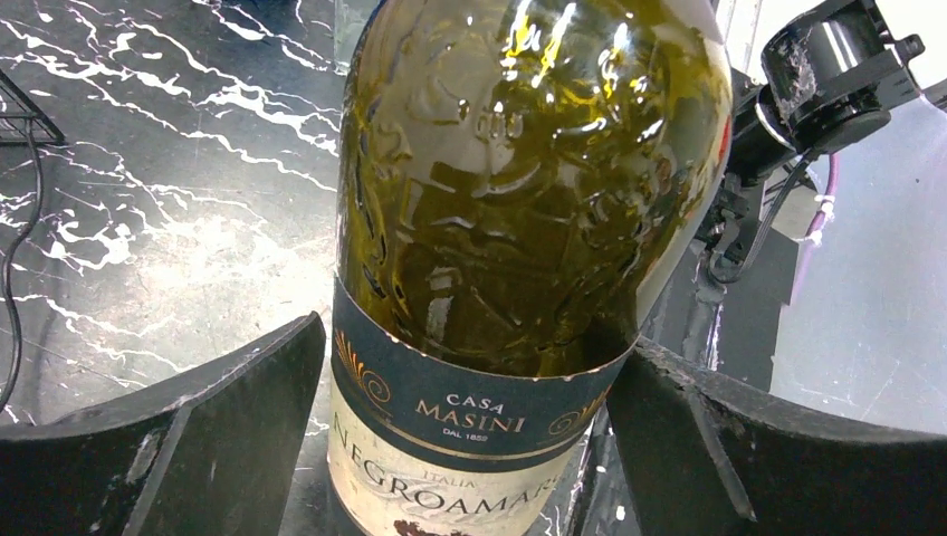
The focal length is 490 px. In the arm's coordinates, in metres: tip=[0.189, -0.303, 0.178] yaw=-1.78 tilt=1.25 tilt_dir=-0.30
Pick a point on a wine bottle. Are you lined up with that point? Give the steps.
Wine bottle: at (534, 136)
Going straight down, the gripper lands at: (457, 330)
Offset right in the picture ≈ -0.011 m (measured in the arm's xy plane; from this camera angle, the point appears right of the landing spot)
Offset up in the picture ≈ 0.005 m
Picture right, in the arm's axes = (cos(yaw), sin(yaw)) = (cos(-1.78), sin(-1.78)) = (-0.208, -0.978)
Picture up, in the arm's axes = (-sin(yaw), cos(yaw)) = (0.978, -0.208)
Move = offset right × picture right + offset up × picture up = -0.011 × (-0.208, -0.978) + 0.005 × (0.978, -0.208) = (0.007, 0.010) m
Goal = tip + move = (0.189, -0.303) + (0.007, 0.010) = (0.196, -0.293) m
Distance to move = √(0.007² + 0.010²) = 0.012 m
Lined up (within 0.02 m)? 0.012 < 0.02, so yes
